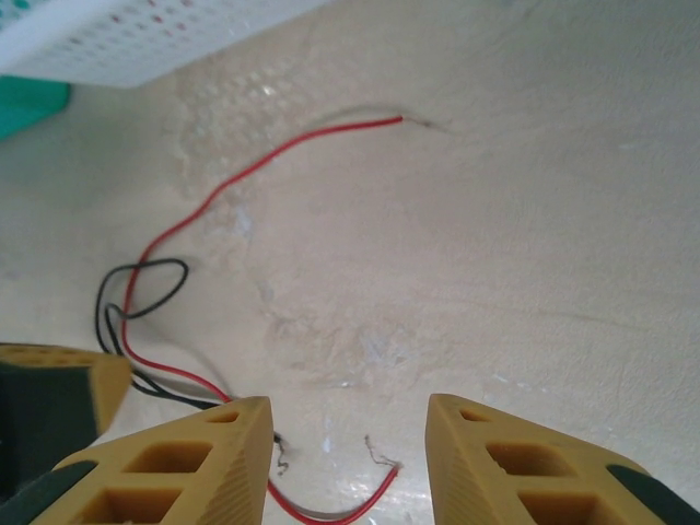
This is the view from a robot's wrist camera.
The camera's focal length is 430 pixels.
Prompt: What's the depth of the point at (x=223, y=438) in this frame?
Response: The depth is 7.2 cm.

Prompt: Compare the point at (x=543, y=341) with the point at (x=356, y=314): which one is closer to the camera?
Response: The point at (x=543, y=341) is nearer.

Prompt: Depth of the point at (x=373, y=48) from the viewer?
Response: 21.9 cm.

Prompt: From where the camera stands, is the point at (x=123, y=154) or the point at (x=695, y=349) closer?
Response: Looks like the point at (x=695, y=349).

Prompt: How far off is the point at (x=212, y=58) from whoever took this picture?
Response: Depth: 27.0 cm.

